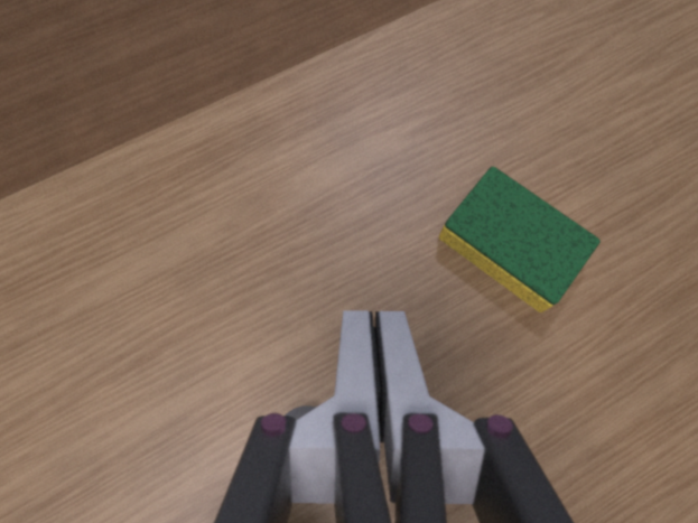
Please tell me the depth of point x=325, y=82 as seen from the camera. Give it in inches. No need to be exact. 17 inches
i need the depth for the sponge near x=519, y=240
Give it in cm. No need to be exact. 37 centimetres
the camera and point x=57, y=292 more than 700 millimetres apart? no
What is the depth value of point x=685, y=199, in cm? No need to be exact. 41 centimetres
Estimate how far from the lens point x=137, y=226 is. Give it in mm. 394 millimetres
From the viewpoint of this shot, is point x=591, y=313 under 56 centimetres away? yes
